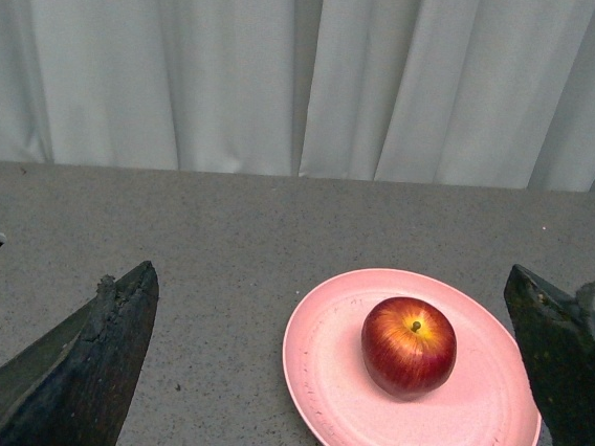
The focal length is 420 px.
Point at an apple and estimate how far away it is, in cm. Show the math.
Pixel: (410, 346)
Edge pixels: (409, 297), (409, 399)
Size in pixels = 399 - 297 = 102 px
Real size ~ 8.3 cm
Depth = focal length * real size / size in pixels = 420 * 8.3 / 102 = 34.2 cm
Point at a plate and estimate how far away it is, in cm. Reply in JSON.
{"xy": [484, 404], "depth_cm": 36.8}
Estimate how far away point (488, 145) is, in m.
0.66
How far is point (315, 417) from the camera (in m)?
0.35
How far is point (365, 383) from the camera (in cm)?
37.9
